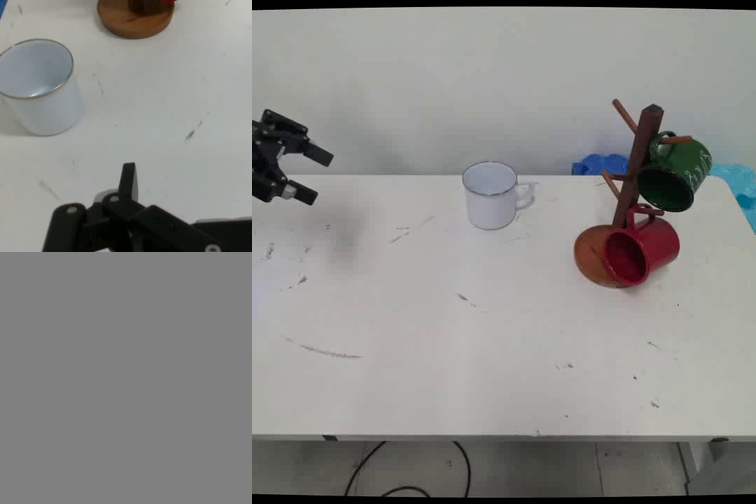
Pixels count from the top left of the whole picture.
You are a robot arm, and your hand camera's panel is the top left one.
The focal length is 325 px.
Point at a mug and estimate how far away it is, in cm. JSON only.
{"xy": [37, 88], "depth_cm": 52.0}
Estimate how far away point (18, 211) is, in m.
0.42
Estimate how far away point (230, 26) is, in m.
0.62
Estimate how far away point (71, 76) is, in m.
0.43
